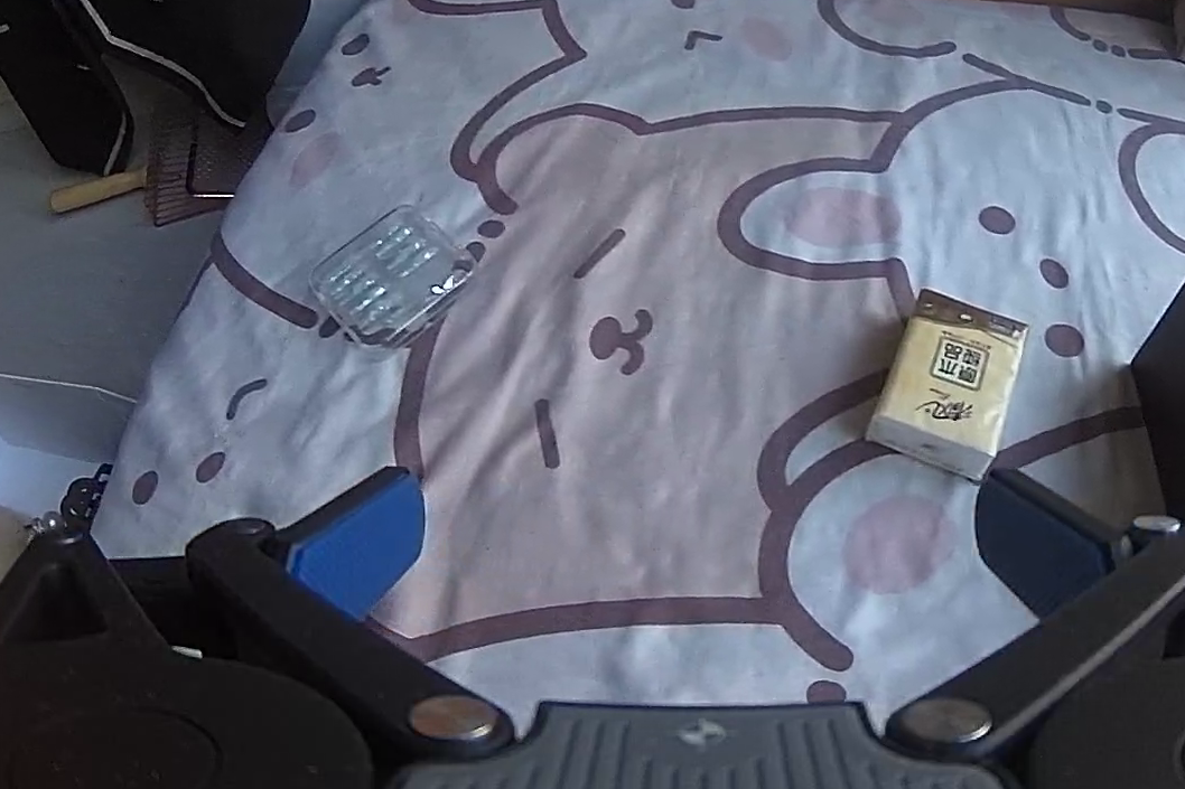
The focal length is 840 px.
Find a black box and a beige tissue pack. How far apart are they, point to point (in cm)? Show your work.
Black box: pixel (1175, 360), depth ≈ 33.8 cm
Beige tissue pack: pixel (949, 400), depth ≈ 34.1 cm
Gap in the image plane ≈ 11.3 cm
Depth gap = 34.1 - 33.8 = 0.3 cm
Total distance = √(gap in the image plane² + depth gap²) = √(11.3² + 0.3²) = 11.3 cm
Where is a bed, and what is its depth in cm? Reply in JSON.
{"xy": [702, 137], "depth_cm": 48.4}
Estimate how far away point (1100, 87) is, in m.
0.525
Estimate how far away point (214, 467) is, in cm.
34.8
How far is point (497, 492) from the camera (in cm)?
34.6
